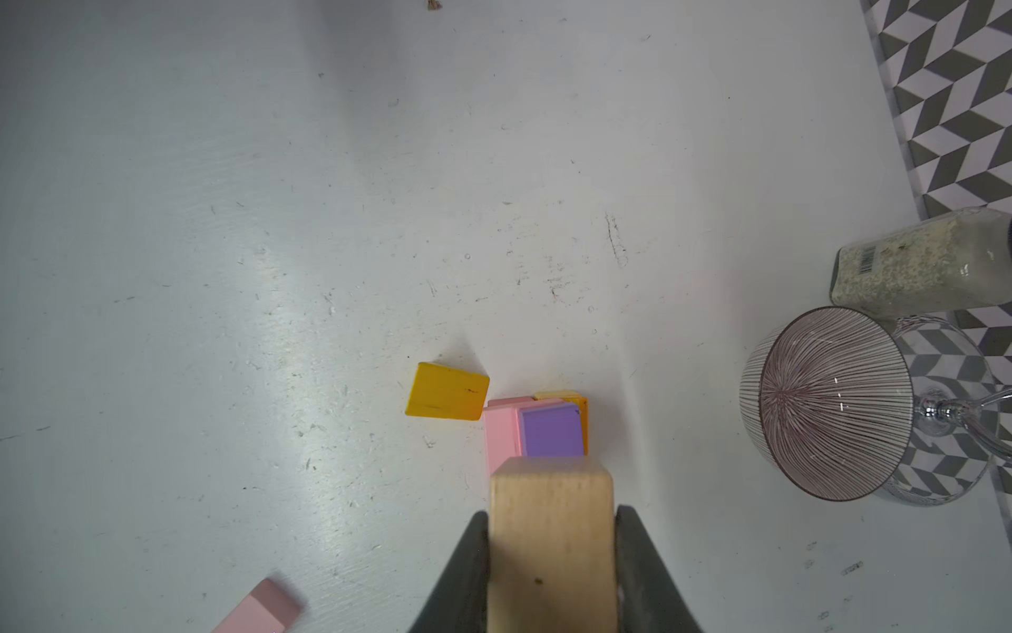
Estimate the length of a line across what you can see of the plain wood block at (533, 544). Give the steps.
Physical size ≈ 2.9 cm
Edge pixels: (489, 544), (614, 544)
Size in pixels = 614 - 489 = 125 px
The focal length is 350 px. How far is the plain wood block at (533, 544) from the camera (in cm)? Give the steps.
Distance from the camera = focal length × physical size / size in pixels = 350 × 2.9 / 125 = 8.1 cm
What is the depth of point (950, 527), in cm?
29.3
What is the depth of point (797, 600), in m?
0.266
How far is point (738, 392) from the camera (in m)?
0.273
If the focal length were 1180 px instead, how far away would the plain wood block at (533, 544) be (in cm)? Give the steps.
Distance from the camera = focal length × physical size / size in pixels = 1180 × 2.9 / 125 = 27.4 cm
